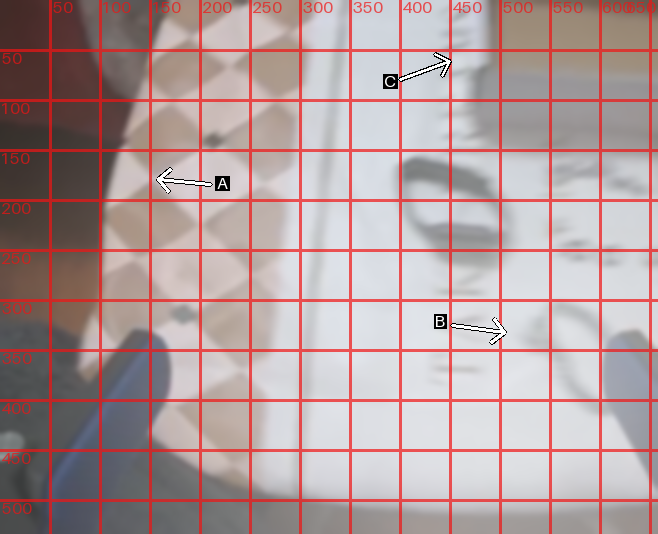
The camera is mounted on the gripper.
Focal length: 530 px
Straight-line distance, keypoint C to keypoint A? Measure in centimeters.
22.1 cm.

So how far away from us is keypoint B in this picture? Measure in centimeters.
29.6 cm.

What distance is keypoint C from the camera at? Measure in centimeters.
33.5 cm.

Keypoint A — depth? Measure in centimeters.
35.6 cm.

